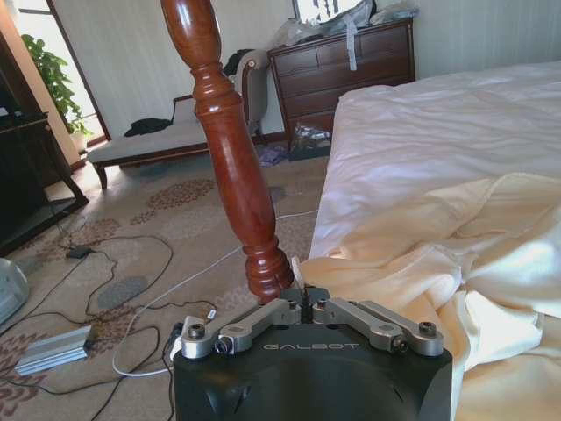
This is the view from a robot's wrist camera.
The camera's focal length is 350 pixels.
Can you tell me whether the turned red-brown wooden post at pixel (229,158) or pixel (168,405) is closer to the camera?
the turned red-brown wooden post at pixel (229,158)
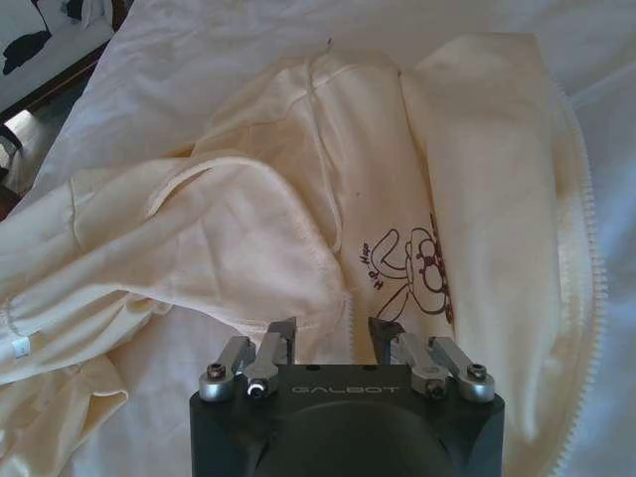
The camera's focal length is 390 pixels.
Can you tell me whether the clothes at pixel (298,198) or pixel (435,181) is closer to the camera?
pixel (435,181)
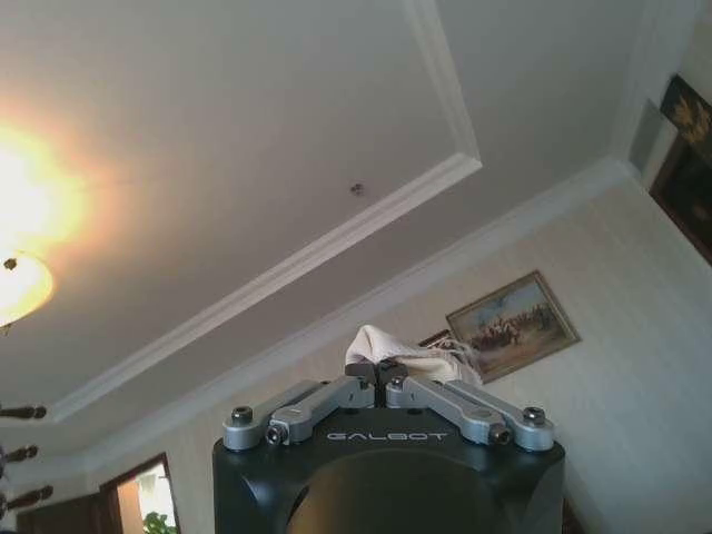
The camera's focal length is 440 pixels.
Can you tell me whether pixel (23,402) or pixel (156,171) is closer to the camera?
pixel (156,171)
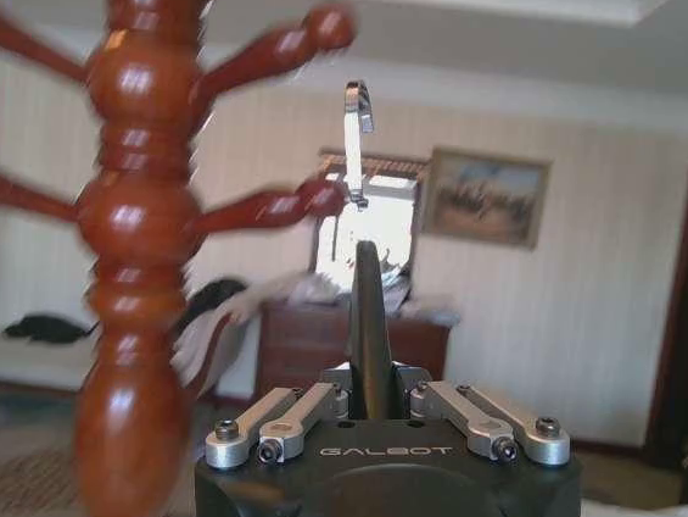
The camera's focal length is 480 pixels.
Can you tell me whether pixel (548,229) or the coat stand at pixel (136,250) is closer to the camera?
the coat stand at pixel (136,250)
